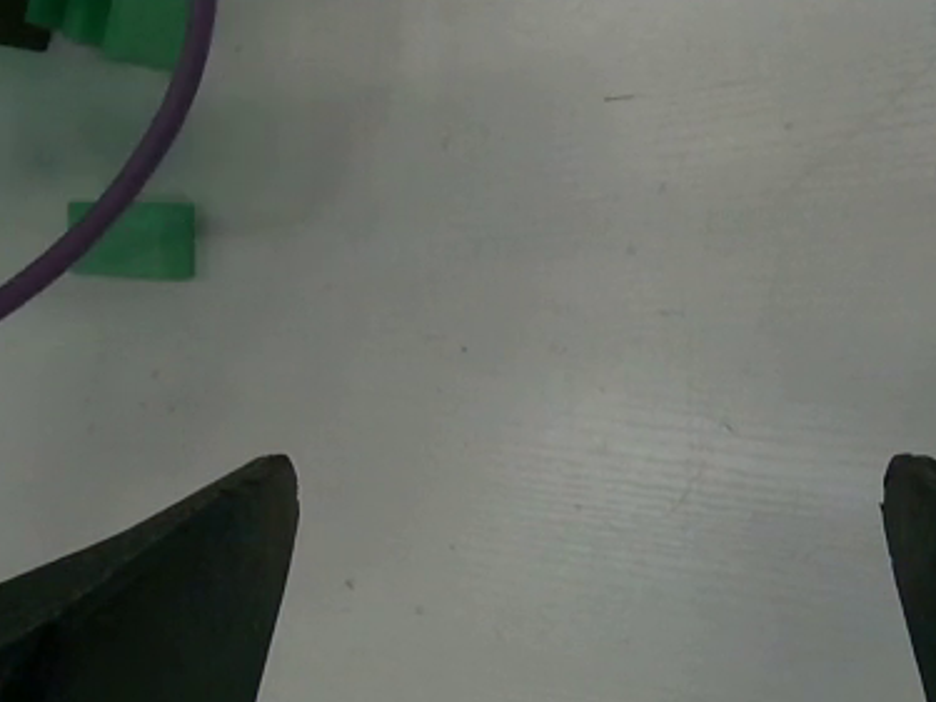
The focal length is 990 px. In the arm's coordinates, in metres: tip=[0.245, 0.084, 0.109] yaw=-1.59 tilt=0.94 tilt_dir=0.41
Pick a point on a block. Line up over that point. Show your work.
Block: at (148, 246)
Where the gripper would land: (837, 385)
Offset right in the image ≈ -0.256 m
Offset up in the image ≈ 0.041 m
Image right, in the arm's axes = (cos(yaw), sin(yaw)) = (cos(-1.59), sin(-1.59)) = (-0.019, -1.000)
Image up, in the arm's axes = (-sin(yaw), cos(yaw)) = (1.000, -0.019)
Move = offset right × image right + offset up × image up = -0.256 × (-0.019, -1.000) + 0.041 × (1.000, -0.019) = (0.046, 0.255) m
Target = tip + move = (0.245, 0.084) + (0.046, 0.255) = (0.291, 0.339) m
Distance to move = √(0.046² + 0.255²) = 0.259 m
Lined up to begin with (within 0.02 m)? 0.259 ≥ 0.02, so no
